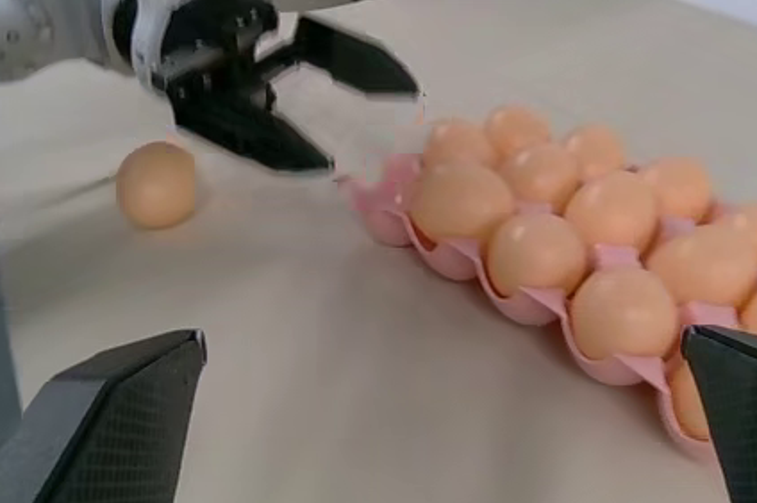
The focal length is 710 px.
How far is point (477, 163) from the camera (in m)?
0.349
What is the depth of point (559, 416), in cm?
27.4
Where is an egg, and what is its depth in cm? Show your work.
Pixel: (623, 309)
Edge pixels: (570, 315), (677, 309)
Size in the image = √((677 - 570)² + (315 - 309)²) = 107 px
Actual size ≈ 4.0 cm
Depth = focal length · actual size / size in the image = 710 · 4.0 / 107 = 26.5 cm
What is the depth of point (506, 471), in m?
0.250
